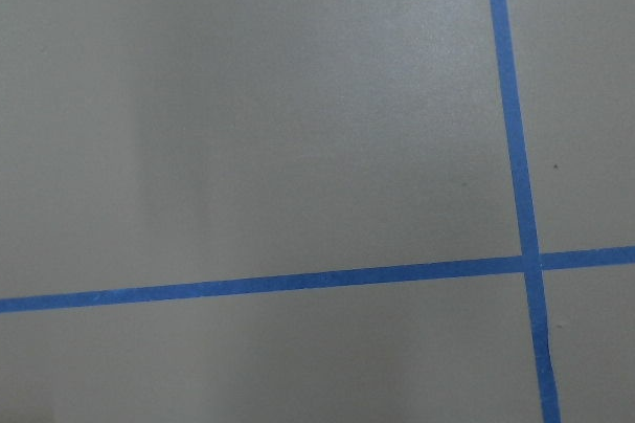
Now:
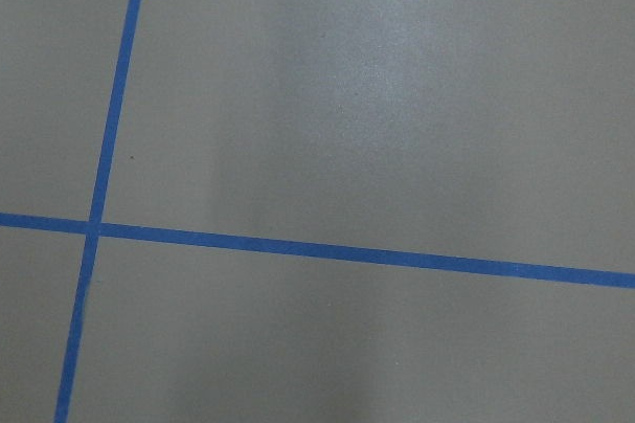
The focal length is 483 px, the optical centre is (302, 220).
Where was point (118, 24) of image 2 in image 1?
[483, 9]
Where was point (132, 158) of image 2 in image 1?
[555, 167]
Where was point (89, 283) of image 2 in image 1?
[547, 331]
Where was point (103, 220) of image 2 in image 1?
[541, 250]
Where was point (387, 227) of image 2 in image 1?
out of view
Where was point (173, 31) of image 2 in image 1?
[558, 2]
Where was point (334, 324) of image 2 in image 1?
out of view
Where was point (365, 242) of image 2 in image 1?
out of view
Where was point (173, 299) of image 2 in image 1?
out of view
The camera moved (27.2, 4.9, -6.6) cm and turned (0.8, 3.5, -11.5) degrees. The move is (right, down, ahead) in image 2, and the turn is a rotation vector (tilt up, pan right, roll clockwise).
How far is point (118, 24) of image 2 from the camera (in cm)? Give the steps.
Same point in image 1: (483, 9)
Lens distortion: small
Without the rotation = (483, 9) rotated by (-0.8, -3.5, 11.5) degrees = (486, 58)
Shift in x = 486 − 118 = 368 px
Pixels from centre = 486 − 302 = 184 px
Depth = (focal length × move right − pixels from centre × move ahead) / shift = (483 × 27.2 − 184 × (-6.6)) / 368 = (13137.6 − (-1214.4)) / 368 = 14352 / 368 = 39.0 cm
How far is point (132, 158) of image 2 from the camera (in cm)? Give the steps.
Same point in image 1: (555, 167)
Lens distortion: small
Without the rotation = (555, 167) rotated by (-0.8, -3.5, 11.5) degrees = (523, 222)
Shift in x = 523 − 132 = 391 px
Pixels from centre = 523 − 302 = 221 px
Depth = (focal length × move right − pixels from centre × move ahead) / shift = (483 × 27.2 − 221 × (-6.6)) / 391 = (13137.6 − (-1458.6)) / 391 = 14596.2 / 391 = 37.3 cm
